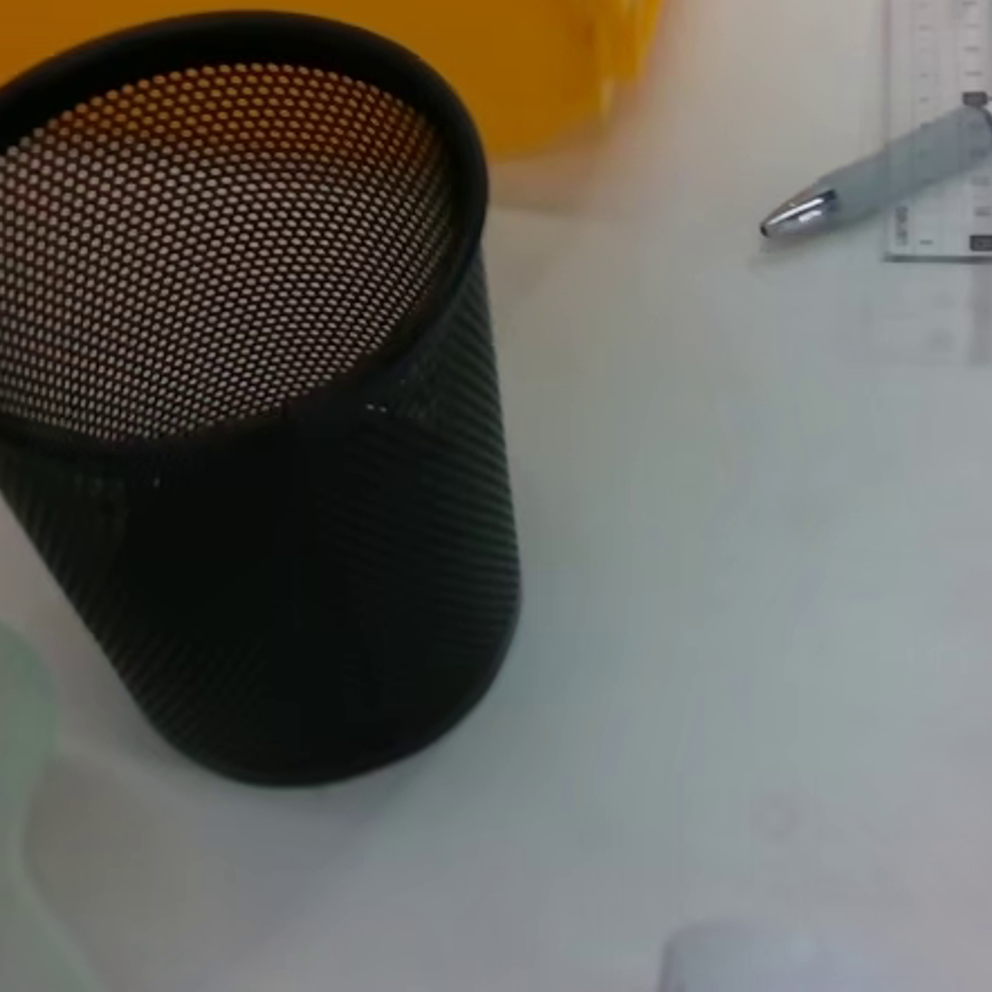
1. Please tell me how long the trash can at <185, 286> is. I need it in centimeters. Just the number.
12.5
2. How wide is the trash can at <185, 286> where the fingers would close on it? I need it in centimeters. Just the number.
7.4
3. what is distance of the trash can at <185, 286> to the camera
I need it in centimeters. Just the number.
23.9
